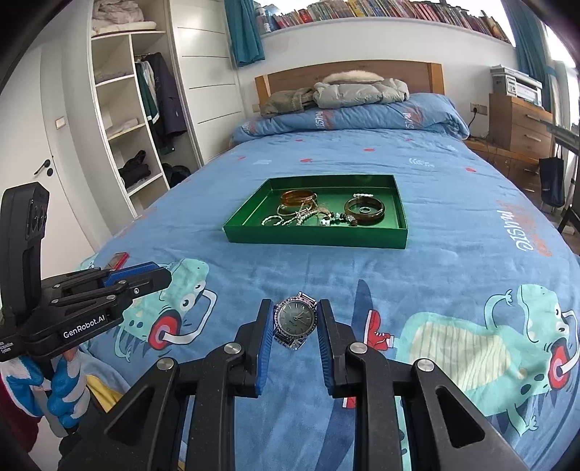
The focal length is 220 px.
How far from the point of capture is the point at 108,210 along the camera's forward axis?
1.031m

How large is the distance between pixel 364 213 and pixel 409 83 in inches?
63.63

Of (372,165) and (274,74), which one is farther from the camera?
(274,74)

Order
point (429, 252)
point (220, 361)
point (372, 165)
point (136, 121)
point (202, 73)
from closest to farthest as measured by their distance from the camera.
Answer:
point (220, 361) < point (429, 252) < point (372, 165) < point (136, 121) < point (202, 73)

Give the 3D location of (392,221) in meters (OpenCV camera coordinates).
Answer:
(0.167, -0.044, 0.357)

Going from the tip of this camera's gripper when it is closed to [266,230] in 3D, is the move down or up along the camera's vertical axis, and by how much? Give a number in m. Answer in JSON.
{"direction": "up", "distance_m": 0.063}

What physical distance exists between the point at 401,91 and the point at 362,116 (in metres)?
0.336

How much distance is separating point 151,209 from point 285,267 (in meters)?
0.669

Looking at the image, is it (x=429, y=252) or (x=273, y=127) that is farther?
(x=273, y=127)

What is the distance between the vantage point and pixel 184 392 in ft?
0.202

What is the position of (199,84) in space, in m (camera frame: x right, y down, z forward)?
(-0.736, -1.248, 1.253)

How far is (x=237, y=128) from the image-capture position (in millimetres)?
1385

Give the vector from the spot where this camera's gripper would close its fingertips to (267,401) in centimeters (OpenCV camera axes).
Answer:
(-2.8, 11.2, 4.8)

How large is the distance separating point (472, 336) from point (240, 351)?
23.9cm

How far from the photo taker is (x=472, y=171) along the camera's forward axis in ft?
1.672

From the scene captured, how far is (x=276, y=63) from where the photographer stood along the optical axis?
143.9 centimetres

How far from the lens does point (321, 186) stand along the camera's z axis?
50.5 centimetres

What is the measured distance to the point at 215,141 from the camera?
157.2cm

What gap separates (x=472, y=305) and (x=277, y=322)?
0.773 feet

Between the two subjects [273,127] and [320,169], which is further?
[273,127]

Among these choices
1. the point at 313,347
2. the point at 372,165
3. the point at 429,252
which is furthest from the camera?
the point at 372,165

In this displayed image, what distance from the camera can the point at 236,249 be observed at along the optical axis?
376mm

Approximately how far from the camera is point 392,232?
0.948ft

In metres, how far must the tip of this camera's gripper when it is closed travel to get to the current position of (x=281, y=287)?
0.161

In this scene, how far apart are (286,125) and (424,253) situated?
1304mm

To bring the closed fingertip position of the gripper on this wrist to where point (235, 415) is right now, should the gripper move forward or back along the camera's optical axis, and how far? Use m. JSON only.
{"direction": "forward", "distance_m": 0.038}

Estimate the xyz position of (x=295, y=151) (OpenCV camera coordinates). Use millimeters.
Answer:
(1, -393, 860)
